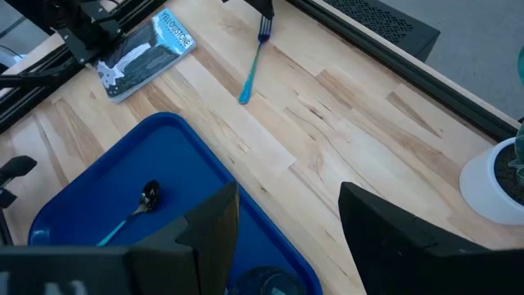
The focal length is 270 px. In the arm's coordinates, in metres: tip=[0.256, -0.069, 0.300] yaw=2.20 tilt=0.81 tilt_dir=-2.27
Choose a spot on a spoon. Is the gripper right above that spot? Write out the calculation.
Spoon: at (150, 196)
Going straight down, the gripper lands at: (327, 248)
Error right in the picture ≈ -0.287 m
Error up in the picture ≈ 0.084 m
Picture right, in the arm's axes = (cos(yaw), sin(yaw)) = (cos(2.20), sin(2.20)) = (-0.589, 0.808)
Picture up, in the arm's axes = (-sin(yaw), cos(yaw)) = (-0.808, -0.589)
Move = error right × picture right + error up × picture up = -0.287 × (-0.589, 0.808) + 0.084 × (-0.808, -0.589) = (0.101, -0.281) m
New position = tip + move = (0.256, -0.069) + (0.101, -0.281) = (0.357, -0.350) m
Distance to move = √(0.101² + (-0.281)²) = 0.299 m
Lined up (within 0.02 m)? 0.299 ≥ 0.02, so no
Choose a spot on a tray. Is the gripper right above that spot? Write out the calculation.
Tray: at (160, 152)
Going straight down, the gripper lands at: (327, 248)
Error right in the picture ≈ -0.292 m
Error up in the picture ≈ 0.172 m
Picture right, in the arm's axes = (cos(yaw), sin(yaw)) = (cos(2.20), sin(2.20)) = (-0.589, 0.808)
Picture up, in the arm's axes = (-sin(yaw), cos(yaw)) = (-0.808, -0.589)
Move = error right × picture right + error up × picture up = -0.292 × (-0.589, 0.808) + 0.172 × (-0.808, -0.589) = (0.033, -0.337) m
New position = tip + move = (0.256, -0.069) + (0.033, -0.337) = (0.289, -0.406) m
Distance to move = √(0.033² + (-0.337)²) = 0.339 m
Lined up (within 0.02 m)? 0.339 ≥ 0.02, so no
